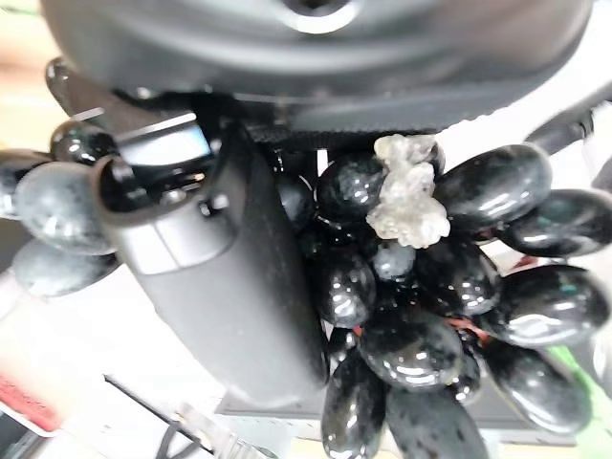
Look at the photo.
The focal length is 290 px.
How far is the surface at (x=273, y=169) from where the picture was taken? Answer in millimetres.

87mm

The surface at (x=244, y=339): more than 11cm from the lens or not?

nope

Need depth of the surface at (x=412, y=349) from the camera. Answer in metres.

0.08m

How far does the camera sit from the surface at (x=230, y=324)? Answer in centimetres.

6cm

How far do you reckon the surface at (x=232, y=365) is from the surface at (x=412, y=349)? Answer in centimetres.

5cm

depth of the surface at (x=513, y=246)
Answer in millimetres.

82mm

